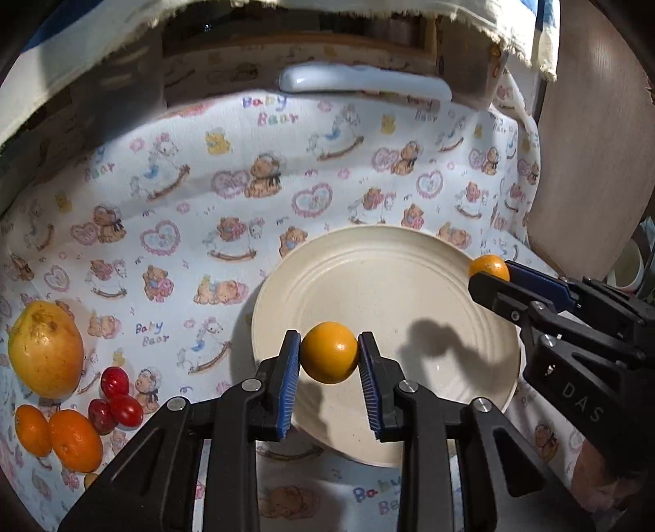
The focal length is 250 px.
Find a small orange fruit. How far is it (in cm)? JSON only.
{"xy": [328, 350], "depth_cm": 10.2}
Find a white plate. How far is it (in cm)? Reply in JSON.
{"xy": [399, 283], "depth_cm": 20.5}
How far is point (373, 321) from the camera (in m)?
0.180
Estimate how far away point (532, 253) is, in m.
0.278
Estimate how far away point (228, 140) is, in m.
0.140
